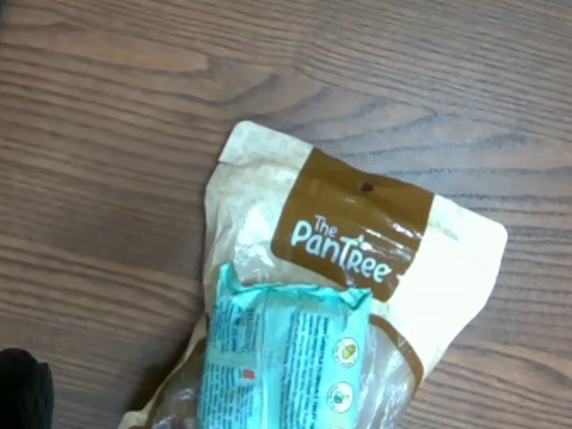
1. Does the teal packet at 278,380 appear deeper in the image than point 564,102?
No.
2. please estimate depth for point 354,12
31.0 cm.
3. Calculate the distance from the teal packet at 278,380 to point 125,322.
10.2 cm.
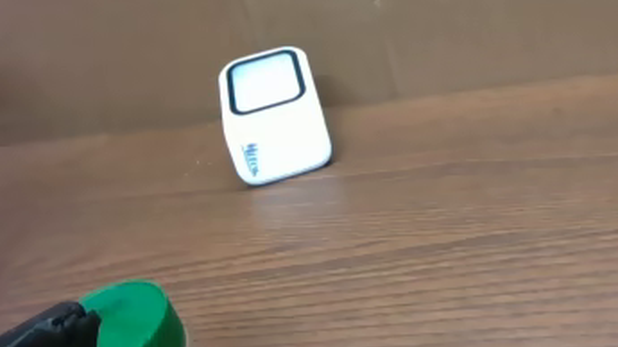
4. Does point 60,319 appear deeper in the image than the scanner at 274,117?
No.
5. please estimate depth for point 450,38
58.7 cm.
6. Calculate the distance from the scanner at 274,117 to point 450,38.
20.7 cm.
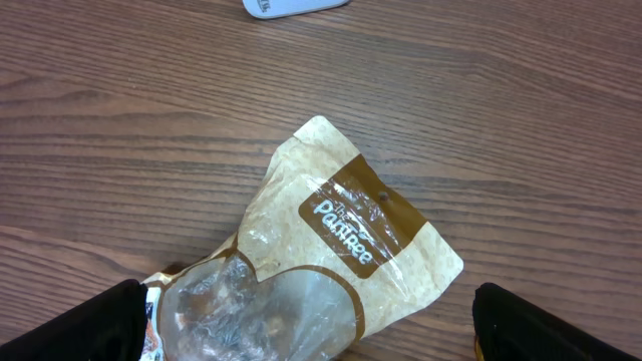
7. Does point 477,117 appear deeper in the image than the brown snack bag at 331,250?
Yes.
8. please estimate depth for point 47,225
25.1 cm.
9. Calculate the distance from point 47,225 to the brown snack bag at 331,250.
22.2 cm.
